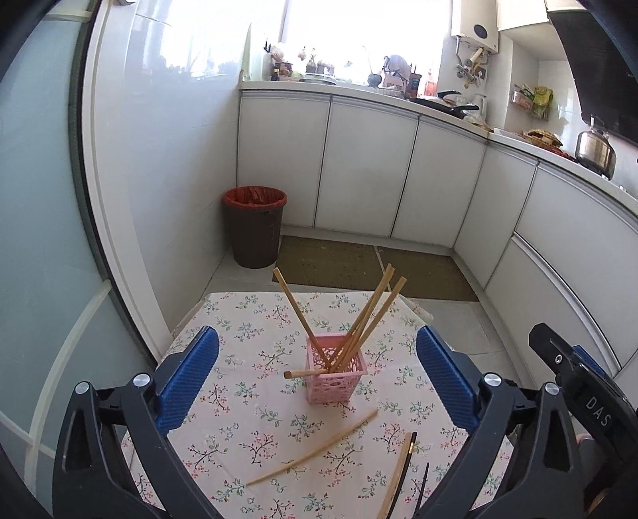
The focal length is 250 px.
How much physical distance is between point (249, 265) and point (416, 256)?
34.53 inches

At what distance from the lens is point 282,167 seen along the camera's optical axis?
104.6 cm

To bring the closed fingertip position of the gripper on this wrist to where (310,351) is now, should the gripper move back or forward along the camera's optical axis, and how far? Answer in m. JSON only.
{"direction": "forward", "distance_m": 0.193}

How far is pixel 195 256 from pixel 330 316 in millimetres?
536

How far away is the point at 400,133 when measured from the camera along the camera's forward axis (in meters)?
0.937

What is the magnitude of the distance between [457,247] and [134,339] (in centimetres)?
142.1

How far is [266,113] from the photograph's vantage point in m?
0.902

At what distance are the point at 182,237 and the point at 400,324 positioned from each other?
2.109 feet

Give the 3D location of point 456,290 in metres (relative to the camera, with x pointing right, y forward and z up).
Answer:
(0.678, 1.075, -0.141)

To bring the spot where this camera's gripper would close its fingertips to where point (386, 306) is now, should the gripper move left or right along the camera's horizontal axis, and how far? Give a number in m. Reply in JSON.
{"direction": "right", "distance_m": 0.091}

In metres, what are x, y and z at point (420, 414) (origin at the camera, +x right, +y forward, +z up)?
(0.173, 0.336, -0.261)

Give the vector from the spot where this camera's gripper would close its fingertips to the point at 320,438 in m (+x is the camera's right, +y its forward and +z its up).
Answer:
(0.003, 0.167, -0.228)

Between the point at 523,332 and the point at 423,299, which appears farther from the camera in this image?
the point at 423,299

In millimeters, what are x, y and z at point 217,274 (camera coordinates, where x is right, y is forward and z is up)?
(-425, 969, -57)

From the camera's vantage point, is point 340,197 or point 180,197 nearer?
point 180,197

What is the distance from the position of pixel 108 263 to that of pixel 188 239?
49.1 centimetres

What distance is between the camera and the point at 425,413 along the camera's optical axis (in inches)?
13.25

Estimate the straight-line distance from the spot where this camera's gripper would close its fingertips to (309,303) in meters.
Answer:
0.397

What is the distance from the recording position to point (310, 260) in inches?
44.24

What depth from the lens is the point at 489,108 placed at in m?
1.112

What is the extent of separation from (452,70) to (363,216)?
127.1 centimetres

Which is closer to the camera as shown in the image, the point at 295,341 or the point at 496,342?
the point at 295,341

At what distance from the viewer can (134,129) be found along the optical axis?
336mm

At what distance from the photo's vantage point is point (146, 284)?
338 mm

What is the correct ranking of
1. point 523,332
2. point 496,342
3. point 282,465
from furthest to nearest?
point 496,342, point 523,332, point 282,465

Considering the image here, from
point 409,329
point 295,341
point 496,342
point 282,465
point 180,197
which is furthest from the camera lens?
point 496,342

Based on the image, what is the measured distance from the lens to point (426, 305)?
3.166 feet
